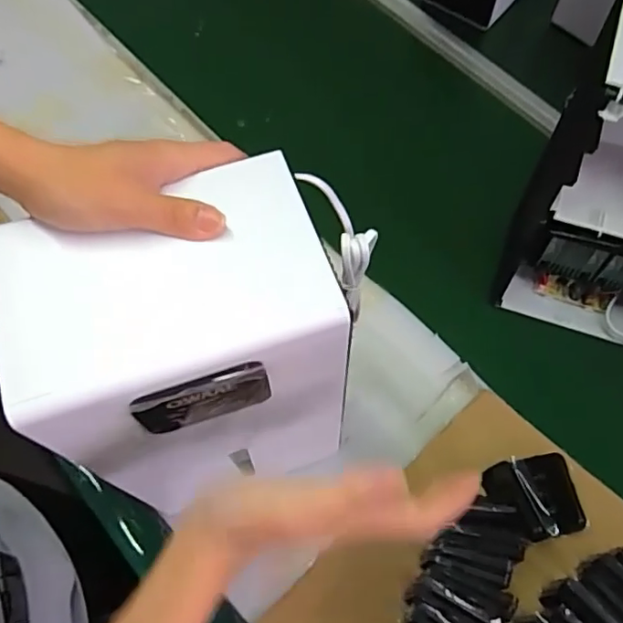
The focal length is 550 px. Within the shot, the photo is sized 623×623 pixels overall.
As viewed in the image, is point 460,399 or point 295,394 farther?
point 460,399

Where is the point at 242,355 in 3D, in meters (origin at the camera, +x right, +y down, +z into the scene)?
(-0.040, 0.029, 0.333)

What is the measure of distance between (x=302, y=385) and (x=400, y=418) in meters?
0.26

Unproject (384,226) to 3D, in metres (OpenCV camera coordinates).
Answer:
(0.132, -0.144, 0.992)

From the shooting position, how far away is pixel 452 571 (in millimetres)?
510

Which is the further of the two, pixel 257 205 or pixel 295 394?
pixel 295 394

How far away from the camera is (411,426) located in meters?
0.64

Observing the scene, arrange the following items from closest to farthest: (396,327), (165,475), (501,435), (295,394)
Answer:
1. (295,394)
2. (165,475)
3. (501,435)
4. (396,327)

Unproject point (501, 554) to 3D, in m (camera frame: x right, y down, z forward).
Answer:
(0.189, 0.241, 0.514)

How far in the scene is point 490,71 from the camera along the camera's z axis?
953mm

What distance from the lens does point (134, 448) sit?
1.294 ft

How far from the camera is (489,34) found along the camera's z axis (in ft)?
3.55

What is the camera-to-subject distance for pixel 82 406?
315mm

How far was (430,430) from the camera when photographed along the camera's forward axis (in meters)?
0.64

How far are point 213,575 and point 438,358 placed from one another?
449mm

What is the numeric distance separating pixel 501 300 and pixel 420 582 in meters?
0.39

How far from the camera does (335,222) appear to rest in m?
0.45

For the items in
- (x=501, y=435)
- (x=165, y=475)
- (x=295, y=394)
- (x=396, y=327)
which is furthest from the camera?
(x=396, y=327)

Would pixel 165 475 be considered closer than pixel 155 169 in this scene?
No

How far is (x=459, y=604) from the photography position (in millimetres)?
493

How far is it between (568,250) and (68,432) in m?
0.58

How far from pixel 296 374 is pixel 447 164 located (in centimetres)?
66.6

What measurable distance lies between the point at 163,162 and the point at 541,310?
553mm
